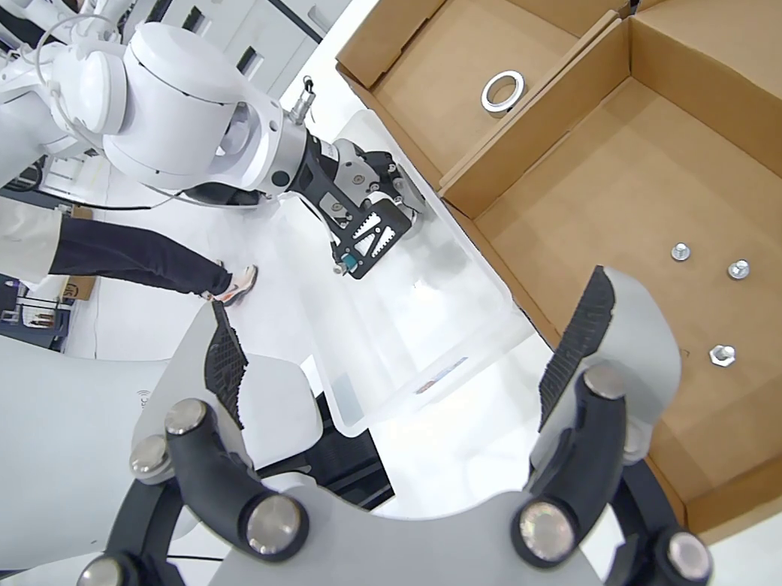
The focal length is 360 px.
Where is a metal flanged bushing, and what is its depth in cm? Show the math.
Location: (508, 78)
Endpoints: (485, 109), (521, 73)
Size in the image = √((521 − 485)² + (109 − 73)²) = 51 px
Actual size ≈ 5.3 cm
Depth = focal length × actual size / size in the image = 360 × 5.3 / 51 = 37.4 cm
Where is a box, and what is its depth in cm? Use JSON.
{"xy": [735, 119], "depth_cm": 25.1}
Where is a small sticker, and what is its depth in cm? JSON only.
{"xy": [464, 359], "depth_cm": 32.4}
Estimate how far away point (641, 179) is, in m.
0.31
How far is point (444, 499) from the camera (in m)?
0.35
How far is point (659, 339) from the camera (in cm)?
7.8
